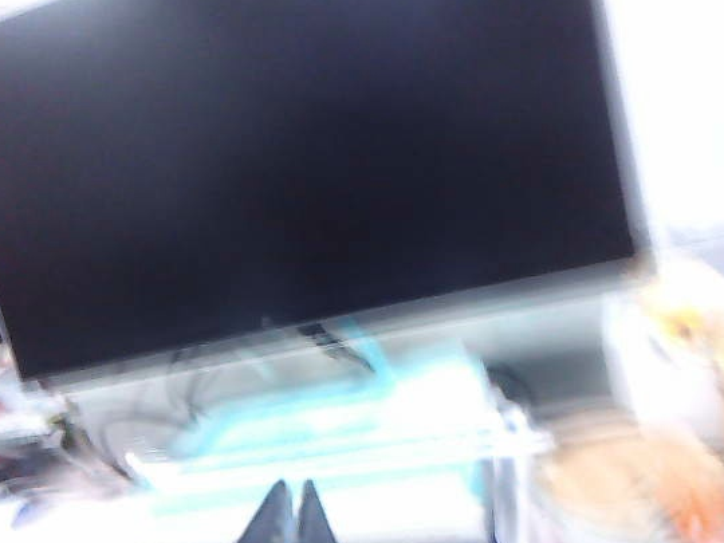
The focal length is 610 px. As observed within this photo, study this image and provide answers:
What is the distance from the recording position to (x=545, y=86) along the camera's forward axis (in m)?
0.390

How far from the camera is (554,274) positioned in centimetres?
41.4

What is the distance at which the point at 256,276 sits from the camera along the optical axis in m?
0.475

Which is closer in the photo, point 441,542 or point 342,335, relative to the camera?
point 441,542

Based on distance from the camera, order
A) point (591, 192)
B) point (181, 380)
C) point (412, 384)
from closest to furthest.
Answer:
point (591, 192), point (412, 384), point (181, 380)

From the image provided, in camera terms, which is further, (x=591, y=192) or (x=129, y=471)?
(x=129, y=471)

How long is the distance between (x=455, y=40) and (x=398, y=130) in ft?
0.224

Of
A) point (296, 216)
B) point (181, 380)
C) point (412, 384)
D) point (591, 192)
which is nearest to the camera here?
point (591, 192)

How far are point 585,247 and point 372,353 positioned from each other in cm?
23.9

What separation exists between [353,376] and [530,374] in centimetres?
17.7

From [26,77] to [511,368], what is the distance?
0.507 metres

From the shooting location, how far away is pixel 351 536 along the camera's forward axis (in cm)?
42.9

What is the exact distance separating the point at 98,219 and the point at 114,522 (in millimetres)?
343

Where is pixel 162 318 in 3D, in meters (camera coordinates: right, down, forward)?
(-0.164, 0.038, 0.502)

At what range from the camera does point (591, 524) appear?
1.173 feet

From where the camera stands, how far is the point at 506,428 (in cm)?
47.3

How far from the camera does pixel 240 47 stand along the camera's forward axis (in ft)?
1.429

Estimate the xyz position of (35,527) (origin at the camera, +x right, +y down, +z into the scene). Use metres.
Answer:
(-0.357, 0.280, 0.677)

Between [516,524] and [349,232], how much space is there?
0.227 m

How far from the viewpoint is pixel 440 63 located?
402 mm

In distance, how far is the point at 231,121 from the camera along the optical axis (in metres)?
0.450

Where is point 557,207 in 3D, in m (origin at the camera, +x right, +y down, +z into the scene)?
(0.130, -0.043, 0.406)

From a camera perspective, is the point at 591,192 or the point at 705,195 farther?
the point at 705,195
